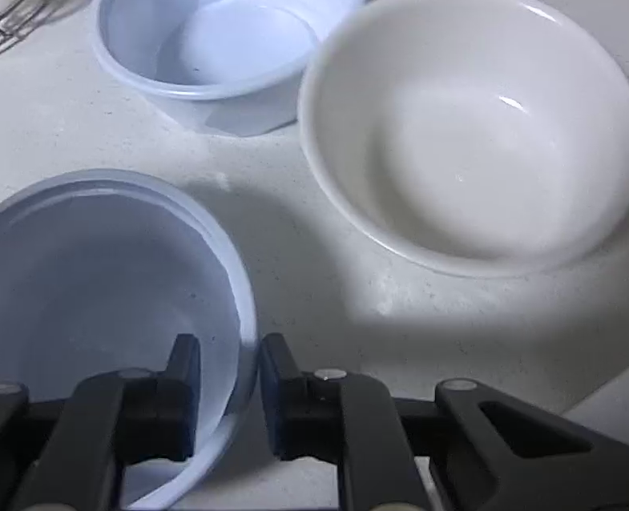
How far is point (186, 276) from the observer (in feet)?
0.585

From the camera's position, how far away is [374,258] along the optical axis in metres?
0.216

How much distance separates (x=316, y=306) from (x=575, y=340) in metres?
0.095

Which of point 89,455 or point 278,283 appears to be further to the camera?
point 278,283

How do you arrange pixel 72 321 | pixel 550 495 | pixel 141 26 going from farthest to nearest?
pixel 141 26 > pixel 72 321 > pixel 550 495

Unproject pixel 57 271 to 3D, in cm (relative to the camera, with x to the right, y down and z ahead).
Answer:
(-8.2, 0.6, 17.8)

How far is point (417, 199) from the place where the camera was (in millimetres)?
224

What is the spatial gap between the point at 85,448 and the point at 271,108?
173 millimetres

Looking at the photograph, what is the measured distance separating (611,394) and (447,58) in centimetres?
14.2

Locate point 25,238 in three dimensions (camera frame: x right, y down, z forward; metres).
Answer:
(-0.090, -0.004, 0.170)

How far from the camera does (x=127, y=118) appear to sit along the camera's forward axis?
25.5 cm

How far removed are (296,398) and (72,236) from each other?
0.360ft

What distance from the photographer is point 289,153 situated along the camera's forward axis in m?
0.239

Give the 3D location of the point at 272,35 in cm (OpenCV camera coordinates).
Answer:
(-1.8, -10.3, 26.4)

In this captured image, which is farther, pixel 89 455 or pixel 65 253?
pixel 65 253

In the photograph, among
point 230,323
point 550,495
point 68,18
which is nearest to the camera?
point 550,495

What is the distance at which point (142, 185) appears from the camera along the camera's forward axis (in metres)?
0.163

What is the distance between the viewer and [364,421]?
8.3cm

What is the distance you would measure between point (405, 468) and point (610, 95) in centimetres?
16.9

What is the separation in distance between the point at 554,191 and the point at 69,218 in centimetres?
17.6

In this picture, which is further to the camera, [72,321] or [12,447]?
[72,321]

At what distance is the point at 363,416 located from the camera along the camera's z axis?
0.084 metres

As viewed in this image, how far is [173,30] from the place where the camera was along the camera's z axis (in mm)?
263
